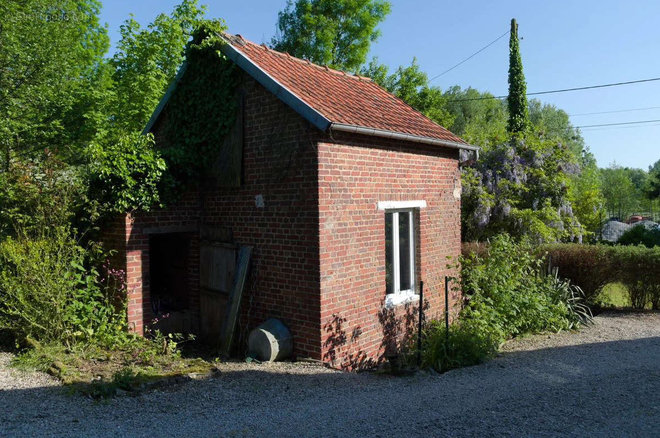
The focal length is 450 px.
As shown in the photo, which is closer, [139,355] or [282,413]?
[282,413]

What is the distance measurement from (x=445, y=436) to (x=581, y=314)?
7319 mm

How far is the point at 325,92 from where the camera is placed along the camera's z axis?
27.1 feet

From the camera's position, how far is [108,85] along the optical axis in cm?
1705

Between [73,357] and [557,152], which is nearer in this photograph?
[73,357]

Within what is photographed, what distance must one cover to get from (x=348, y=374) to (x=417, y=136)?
14.0 ft

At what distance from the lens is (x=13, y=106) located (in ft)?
41.5

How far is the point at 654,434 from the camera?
14.2ft

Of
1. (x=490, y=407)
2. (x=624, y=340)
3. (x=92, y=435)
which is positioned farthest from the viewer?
(x=624, y=340)

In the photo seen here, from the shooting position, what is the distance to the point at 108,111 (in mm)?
15559

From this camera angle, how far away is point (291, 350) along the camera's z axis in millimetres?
7173

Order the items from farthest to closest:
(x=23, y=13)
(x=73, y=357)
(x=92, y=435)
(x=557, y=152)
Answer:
(x=557, y=152)
(x=23, y=13)
(x=73, y=357)
(x=92, y=435)

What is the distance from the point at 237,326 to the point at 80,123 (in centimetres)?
1104

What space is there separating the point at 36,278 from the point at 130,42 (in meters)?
12.1

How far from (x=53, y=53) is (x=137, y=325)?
10299 mm

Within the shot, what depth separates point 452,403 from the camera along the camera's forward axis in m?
5.18

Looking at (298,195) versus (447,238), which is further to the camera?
(447,238)

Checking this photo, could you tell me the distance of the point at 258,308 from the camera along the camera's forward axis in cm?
767

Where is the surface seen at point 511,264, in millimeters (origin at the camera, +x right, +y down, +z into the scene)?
(3573, 902, 8935)

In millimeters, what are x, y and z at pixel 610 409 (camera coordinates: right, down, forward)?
(3046, 2066, 4943)

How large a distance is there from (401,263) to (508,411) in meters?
3.99

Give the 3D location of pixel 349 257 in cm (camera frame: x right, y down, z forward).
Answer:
(32, 61, 733)

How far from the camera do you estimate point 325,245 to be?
272 inches
